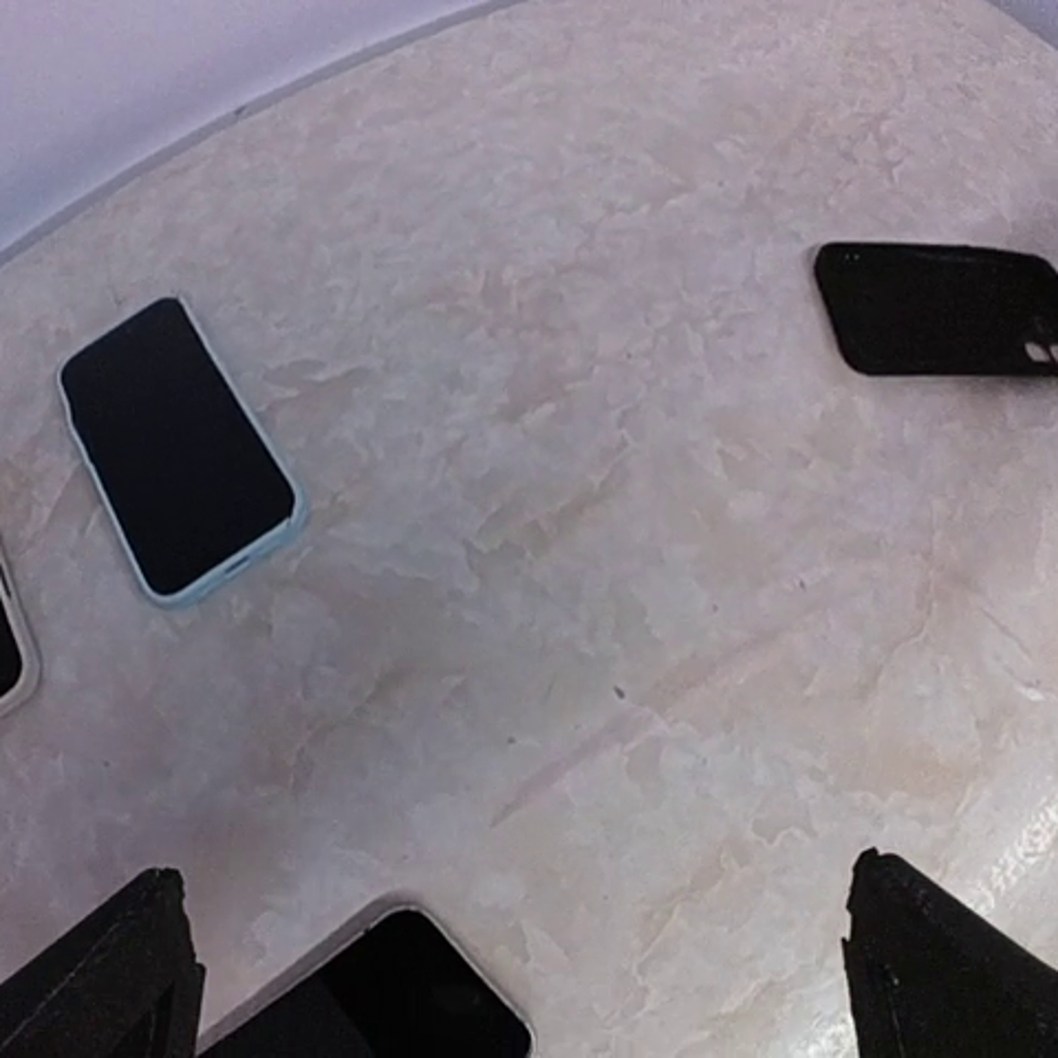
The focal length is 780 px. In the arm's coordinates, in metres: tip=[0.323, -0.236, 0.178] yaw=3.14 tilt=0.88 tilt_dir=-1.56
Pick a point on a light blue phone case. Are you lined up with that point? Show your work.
Light blue phone case: pixel (289, 530)
Spot straight below the gripper: (531, 881)
Gap right in the image ~ -0.090 m
Gap up in the image ~ 0.131 m
Image right, in the arm's axes = (cos(yaw), sin(yaw)) = (cos(3.14), sin(3.14)) = (-1.000, 0.002)
Image up, in the arm's axes = (-sin(yaw), cos(yaw)) = (-0.002, -1.000)
Move = gap right * image right + gap up * image up = -0.090 * (-1.000, 0.002) + 0.131 * (-0.002, -1.000) = (0.090, -0.131) m
New position = tip + move = (0.323, -0.236) + (0.090, -0.131) = (0.413, -0.367) m
Length of the move = sqrt(0.090**2 + (-0.131)**2) = 0.159 m
Lined up (within 0.02 m)? 0.159 >= 0.02, so no
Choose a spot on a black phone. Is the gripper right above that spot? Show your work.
Black phone: pixel (915, 309)
Spot straight below the gripper: (531, 881)
Gap right in the image ~ 0.194 m
Gap up in the image ~ 0.236 m
Image right, in the arm's axes = (cos(yaw), sin(yaw)) = (cos(3.14), sin(3.14)) = (-1.000, 0.002)
Image up, in the arm's axes = (-sin(yaw), cos(yaw)) = (-0.002, -1.000)
Move = gap right * image right + gap up * image up = 0.194 * (-1.000, 0.002) + 0.236 * (-0.002, -1.000) = (-0.194, -0.236) m
New position = tip + move = (0.323, -0.236) + (-0.194, -0.236) = (0.129, -0.472) m
Length of the move = sqrt((-0.194)**2 + (-0.236)**2) = 0.306 m
Lined up (within 0.02 m)? 0.306 >= 0.02, so no
